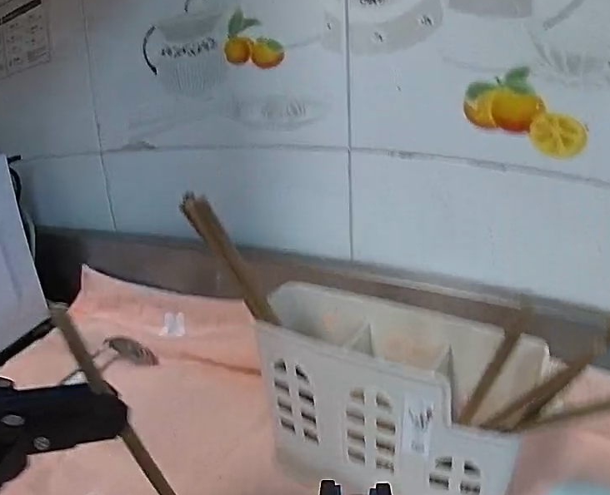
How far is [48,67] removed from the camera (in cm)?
59.1

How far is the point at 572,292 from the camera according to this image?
0.394 meters

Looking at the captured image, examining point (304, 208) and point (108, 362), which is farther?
point (108, 362)

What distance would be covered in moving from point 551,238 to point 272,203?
0.265m

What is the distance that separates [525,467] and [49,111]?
0.695 m

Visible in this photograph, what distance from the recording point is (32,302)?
63.2 centimetres

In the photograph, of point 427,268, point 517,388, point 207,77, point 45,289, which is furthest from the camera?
point 45,289

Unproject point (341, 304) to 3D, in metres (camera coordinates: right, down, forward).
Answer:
(0.026, 0.042, 0.374)

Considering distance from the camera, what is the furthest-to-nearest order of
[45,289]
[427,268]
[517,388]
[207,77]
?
1. [45,289]
2. [207,77]
3. [427,268]
4. [517,388]

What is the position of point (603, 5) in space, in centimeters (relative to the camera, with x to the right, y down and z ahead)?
(20.8, -19.5, 30.4)

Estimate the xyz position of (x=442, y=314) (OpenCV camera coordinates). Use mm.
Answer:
(120, 56, 434)

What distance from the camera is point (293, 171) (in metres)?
0.487

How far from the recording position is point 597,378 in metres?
0.370

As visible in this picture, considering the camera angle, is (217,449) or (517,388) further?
(217,449)

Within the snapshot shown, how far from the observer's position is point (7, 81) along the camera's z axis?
0.643 m

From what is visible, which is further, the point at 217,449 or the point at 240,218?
the point at 240,218

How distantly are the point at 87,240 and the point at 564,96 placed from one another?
57.6 cm

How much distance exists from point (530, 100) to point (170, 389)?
0.427m

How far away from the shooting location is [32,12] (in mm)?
568

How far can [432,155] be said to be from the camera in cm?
41.7

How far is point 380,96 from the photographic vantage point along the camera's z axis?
0.419 meters

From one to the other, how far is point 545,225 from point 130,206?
46.7cm

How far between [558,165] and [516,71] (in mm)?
80
